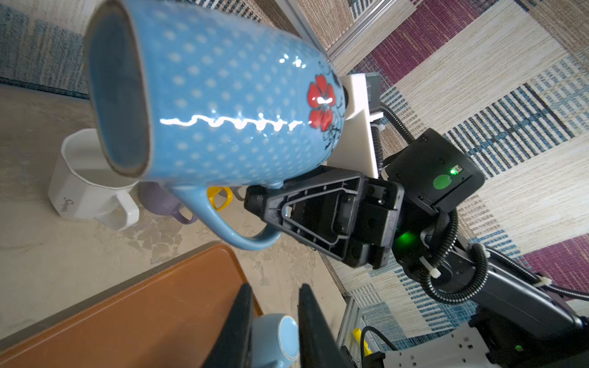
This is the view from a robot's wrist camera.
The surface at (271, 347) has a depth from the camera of 309 millimetres.
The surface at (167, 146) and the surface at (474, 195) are 783 millimetres apart.
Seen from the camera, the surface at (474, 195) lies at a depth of 586 millimetres.
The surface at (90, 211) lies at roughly 265 millimetres from the camera.
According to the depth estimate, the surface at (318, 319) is 70 millimetres from the camera.
